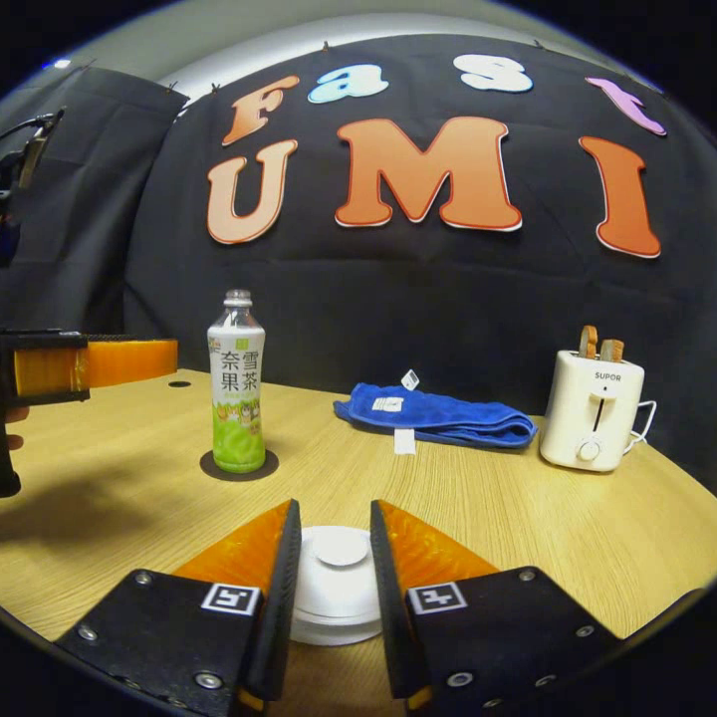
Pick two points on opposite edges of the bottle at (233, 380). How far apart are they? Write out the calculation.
Actual size ~ 5.0 cm
Edge pixels: (211, 380), (261, 380)
Apparent size = 261 - 211 = 50 px
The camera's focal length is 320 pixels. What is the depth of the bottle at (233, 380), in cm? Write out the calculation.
Depth = focal length * actual size / apparent size = 320 * 5.0 / 50 = 32.0 cm
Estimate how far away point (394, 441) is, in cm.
43.5
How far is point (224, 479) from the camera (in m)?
0.307
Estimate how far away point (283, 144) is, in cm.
61.7
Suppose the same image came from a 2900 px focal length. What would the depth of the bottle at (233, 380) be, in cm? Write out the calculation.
Depth = focal length * actual size / apparent size = 2900 * 5.0 / 50 = 290.0 cm
